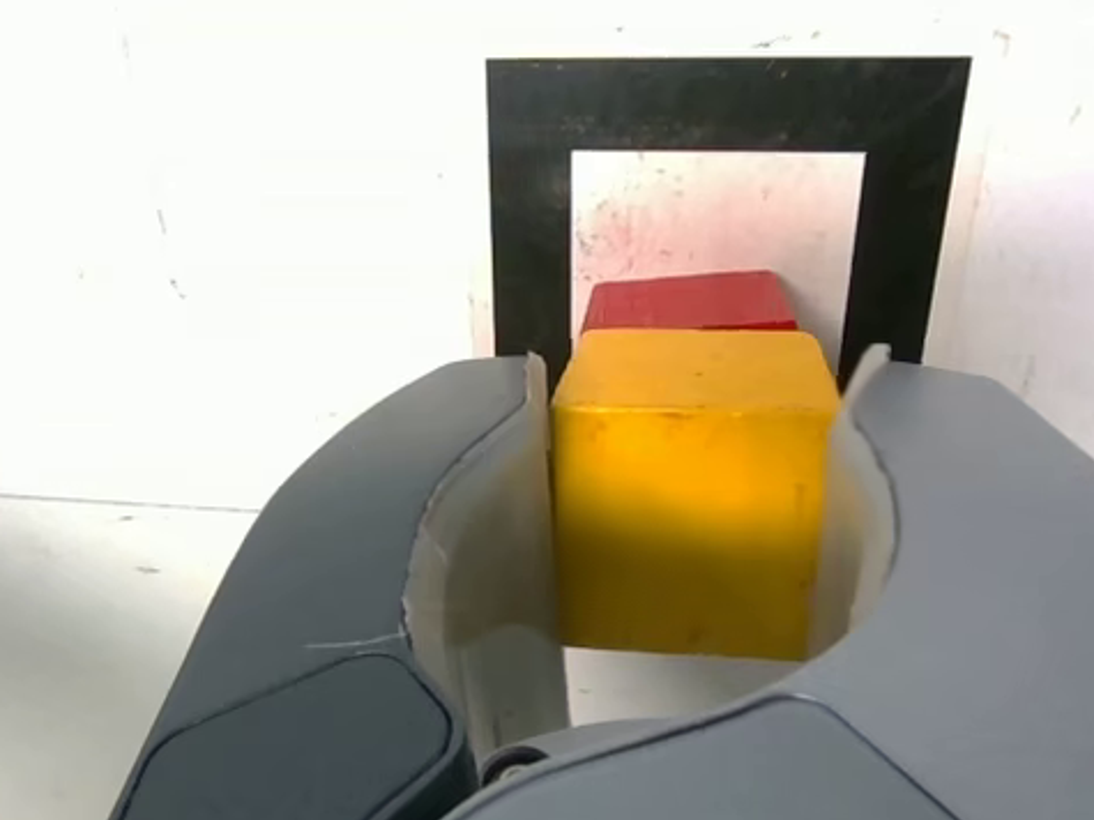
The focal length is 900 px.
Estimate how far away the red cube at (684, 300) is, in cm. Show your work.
Actual size ~ 4.1 cm
Edges: (587, 303), (790, 298)
Size in pixels = sqrt((790 - 587)**2 + (303 - 298)**2) = 203 px
Distance = focal length * actual size / size in pixels = 900 * 4.1 / 203 = 18.2 cm
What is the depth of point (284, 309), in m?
0.215
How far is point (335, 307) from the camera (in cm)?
21.3
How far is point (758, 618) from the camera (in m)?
0.123
